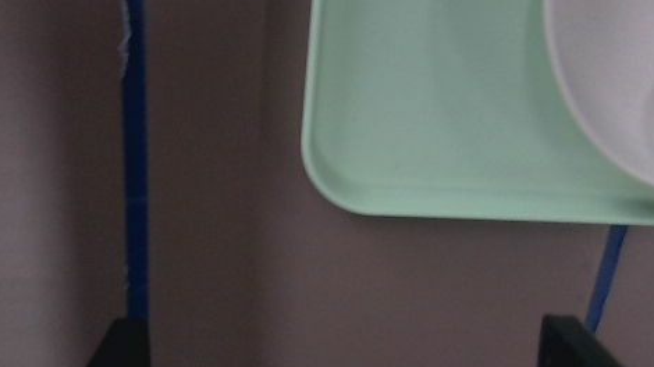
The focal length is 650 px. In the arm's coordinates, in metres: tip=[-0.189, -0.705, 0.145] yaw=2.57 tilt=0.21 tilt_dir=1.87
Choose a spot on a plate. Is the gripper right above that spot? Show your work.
Plate: at (618, 27)
Spot straight below the gripper: (276, 159)
Gap right in the picture ≈ 0.155 m
Gap up in the picture ≈ 0.053 m
Picture right, in the arm's axes = (cos(yaw), sin(yaw)) = (cos(2.57), sin(2.57)) = (-0.841, 0.541)
Picture up, in the arm's axes = (-sin(yaw), cos(yaw)) = (-0.541, -0.841)
Move = gap right × picture right + gap up × picture up = 0.155 × (-0.841, 0.541) + 0.053 × (-0.541, -0.841) = (-0.159, 0.039) m
Goal = tip + move = (-0.189, -0.705) + (-0.159, 0.039) = (-0.348, -0.666) m
Length of the move = √((-0.159)² + 0.039²) = 0.164 m
Lined up (within 0.02 m)? 0.164 ≥ 0.02, so no
